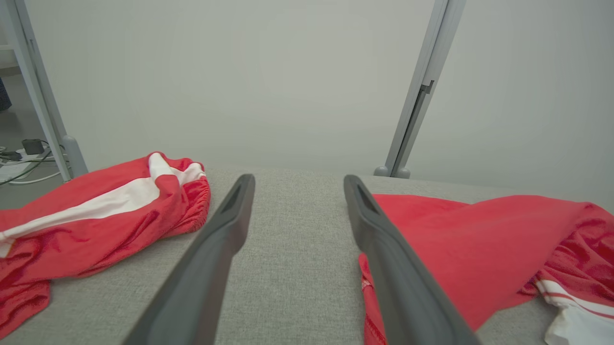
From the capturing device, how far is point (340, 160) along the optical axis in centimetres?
72.1

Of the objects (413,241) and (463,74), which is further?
(463,74)

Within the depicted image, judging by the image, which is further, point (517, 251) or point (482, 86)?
point (482, 86)

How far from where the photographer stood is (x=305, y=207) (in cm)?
31.4

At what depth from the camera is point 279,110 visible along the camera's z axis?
0.648 metres

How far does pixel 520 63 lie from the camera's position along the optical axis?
570 mm

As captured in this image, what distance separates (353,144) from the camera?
2.277 feet

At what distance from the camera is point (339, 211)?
31.2cm

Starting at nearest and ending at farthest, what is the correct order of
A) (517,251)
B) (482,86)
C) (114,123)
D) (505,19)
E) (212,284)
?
(212,284), (517,251), (505,19), (482,86), (114,123)

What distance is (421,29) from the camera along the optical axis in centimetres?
54.5

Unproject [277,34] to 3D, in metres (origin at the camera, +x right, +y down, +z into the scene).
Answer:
(-0.066, -0.316, 0.558)

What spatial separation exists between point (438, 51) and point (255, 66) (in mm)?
453

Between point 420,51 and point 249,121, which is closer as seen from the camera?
point 420,51

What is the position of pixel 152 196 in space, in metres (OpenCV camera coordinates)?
(-0.172, 0.034, 0.261)

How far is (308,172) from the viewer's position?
41.5 centimetres

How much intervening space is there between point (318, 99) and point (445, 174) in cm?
47.0

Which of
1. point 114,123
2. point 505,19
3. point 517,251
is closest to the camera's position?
point 517,251

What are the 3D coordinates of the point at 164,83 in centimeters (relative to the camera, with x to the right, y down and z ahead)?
(-37.5, -22.1, 61.8)

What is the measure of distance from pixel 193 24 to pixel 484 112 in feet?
2.586

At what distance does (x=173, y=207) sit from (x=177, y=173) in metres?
0.082

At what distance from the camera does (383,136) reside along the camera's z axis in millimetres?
679

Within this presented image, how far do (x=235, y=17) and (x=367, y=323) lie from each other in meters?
0.631

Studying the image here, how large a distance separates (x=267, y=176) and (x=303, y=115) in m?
0.316
